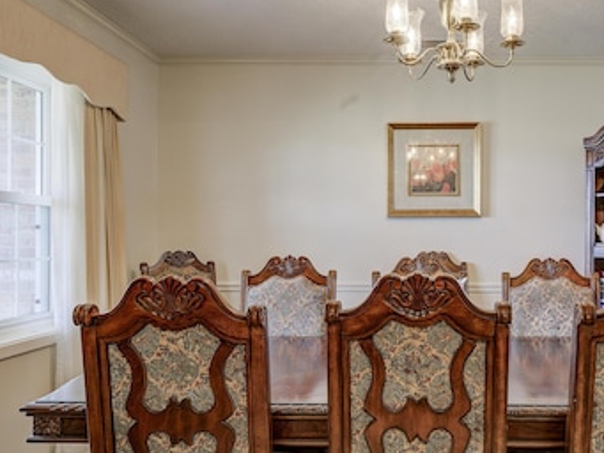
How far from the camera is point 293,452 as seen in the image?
199 cm

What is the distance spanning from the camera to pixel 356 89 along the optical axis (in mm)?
3901

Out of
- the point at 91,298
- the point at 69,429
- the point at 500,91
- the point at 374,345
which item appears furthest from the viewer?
the point at 500,91

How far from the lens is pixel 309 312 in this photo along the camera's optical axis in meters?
2.90

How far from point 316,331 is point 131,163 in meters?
1.76

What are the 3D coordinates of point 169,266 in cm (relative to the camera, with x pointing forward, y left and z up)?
(330, 72, -23)

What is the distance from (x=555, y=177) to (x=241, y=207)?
2.19 m

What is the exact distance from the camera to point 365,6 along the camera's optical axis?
3.01 m

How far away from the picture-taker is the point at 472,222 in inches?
147

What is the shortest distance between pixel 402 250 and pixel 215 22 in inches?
71.1

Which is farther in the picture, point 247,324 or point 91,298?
point 91,298

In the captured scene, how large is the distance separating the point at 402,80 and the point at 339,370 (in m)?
2.87

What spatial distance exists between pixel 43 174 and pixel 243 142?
130 centimetres

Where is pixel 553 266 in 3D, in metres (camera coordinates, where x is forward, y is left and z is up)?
(2.66, -1.28, -0.20)

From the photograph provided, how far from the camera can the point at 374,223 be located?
385cm

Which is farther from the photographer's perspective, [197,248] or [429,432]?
[197,248]

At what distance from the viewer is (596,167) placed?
3369 millimetres

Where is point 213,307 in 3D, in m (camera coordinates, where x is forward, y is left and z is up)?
(1.43, 0.21, -0.20)

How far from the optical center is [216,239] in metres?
4.08

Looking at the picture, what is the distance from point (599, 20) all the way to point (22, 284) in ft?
11.0

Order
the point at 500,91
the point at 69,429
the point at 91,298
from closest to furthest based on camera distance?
the point at 69,429 → the point at 91,298 → the point at 500,91

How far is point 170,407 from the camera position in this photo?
4.88 feet
